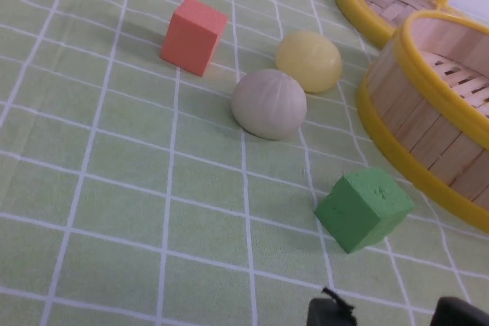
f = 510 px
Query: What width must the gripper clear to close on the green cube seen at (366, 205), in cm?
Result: Around 5 cm across.
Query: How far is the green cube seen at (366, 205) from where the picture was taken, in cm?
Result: It's 28 cm away.
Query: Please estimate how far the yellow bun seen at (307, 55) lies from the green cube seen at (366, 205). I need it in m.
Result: That's roughly 0.16 m.
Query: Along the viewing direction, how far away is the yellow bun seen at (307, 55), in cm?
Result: 39 cm from the camera.
